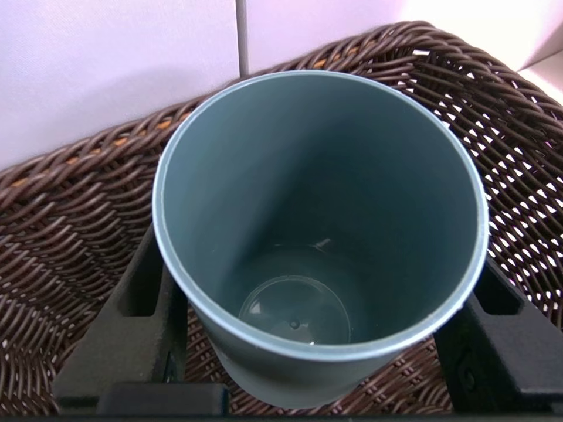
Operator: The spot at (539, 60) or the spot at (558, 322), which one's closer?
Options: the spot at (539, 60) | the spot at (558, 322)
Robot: the spot at (558, 322)
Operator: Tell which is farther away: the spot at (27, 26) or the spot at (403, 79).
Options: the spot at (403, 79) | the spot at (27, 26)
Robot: the spot at (403, 79)
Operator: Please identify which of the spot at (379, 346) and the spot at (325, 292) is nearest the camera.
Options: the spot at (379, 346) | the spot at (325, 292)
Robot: the spot at (379, 346)
